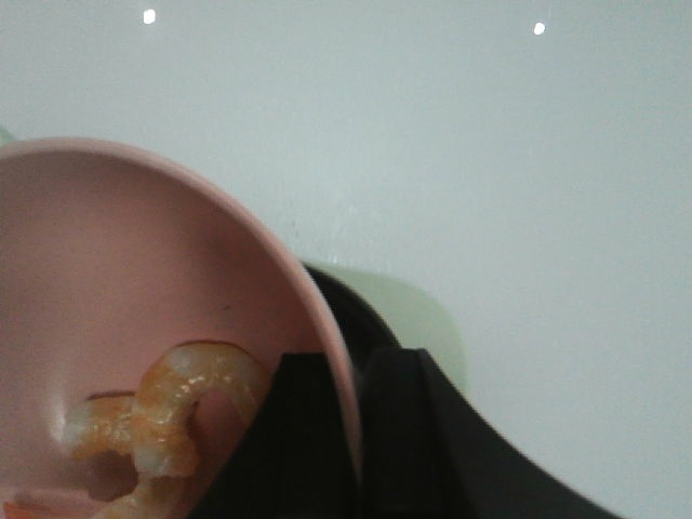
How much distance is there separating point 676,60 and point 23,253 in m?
0.417

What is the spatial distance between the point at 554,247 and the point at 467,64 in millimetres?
161

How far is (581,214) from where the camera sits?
32.3 cm

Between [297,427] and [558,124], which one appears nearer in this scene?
[297,427]

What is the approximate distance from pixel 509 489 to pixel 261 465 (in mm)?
35

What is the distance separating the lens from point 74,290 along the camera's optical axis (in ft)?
0.508

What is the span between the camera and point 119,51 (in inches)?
17.35

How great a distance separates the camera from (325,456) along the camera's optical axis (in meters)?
0.081

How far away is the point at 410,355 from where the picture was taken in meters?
0.110

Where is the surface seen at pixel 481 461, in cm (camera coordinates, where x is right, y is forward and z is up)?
(1.9, 7.5, -3.0)

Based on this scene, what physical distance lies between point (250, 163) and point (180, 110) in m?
0.081

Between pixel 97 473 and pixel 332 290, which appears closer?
pixel 97 473

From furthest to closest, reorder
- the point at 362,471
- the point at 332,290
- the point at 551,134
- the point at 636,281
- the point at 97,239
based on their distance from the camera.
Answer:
the point at 551,134 > the point at 636,281 > the point at 332,290 > the point at 97,239 > the point at 362,471

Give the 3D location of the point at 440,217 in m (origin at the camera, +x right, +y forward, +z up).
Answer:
(0.061, 0.331, 0.018)

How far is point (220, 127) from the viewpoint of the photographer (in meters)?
0.388

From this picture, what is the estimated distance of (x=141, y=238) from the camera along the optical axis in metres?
0.150

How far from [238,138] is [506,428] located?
256mm

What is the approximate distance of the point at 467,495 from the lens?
6.8cm

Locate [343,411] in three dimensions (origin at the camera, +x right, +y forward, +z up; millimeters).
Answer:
(0, 93, -29)

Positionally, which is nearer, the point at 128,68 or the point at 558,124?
the point at 558,124

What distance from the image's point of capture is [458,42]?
407mm

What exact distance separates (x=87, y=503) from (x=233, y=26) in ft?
1.273

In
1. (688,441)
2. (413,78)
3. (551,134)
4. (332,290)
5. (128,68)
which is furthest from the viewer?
(128,68)
